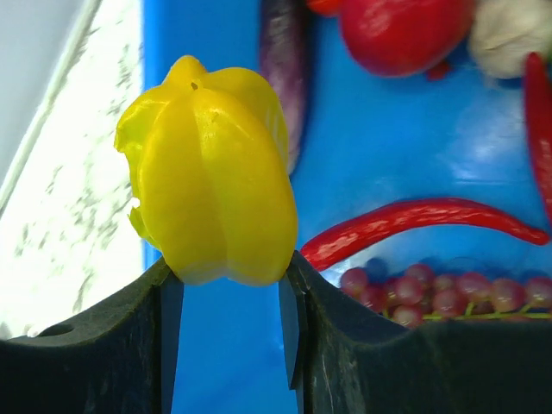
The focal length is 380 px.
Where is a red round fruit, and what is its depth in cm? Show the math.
Pixel: (402, 34)
Opposite edges: (343, 38), (463, 38)
Span in pixels = 463 - 343 = 120 px
Actual span ≈ 6.5 cm
Distance from the camera = focal length * actual span / span in pixels = 380 * 6.5 / 120 = 20.6 cm
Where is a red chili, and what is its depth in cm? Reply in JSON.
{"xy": [402, 216], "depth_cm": 24.8}
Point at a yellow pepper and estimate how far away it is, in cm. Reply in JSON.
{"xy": [201, 129], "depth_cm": 9.2}
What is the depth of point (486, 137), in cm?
23.3
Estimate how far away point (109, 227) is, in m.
0.483
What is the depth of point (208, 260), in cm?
11.0
